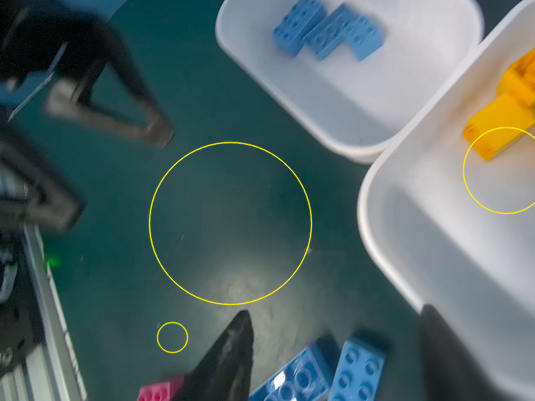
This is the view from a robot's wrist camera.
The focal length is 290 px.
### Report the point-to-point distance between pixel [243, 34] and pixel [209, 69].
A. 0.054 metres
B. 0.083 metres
B

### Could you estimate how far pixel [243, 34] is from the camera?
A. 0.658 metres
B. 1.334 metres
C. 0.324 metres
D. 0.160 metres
C

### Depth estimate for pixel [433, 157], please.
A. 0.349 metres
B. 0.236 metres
B

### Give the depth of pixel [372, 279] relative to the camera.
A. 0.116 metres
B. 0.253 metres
B

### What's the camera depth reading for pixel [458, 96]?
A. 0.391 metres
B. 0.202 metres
B

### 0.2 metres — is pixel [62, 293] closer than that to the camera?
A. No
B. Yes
A

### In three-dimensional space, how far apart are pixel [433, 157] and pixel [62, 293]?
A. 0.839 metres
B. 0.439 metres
B

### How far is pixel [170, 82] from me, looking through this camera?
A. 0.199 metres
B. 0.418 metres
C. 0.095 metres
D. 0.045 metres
B

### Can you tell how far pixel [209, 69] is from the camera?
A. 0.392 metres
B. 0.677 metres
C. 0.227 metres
A

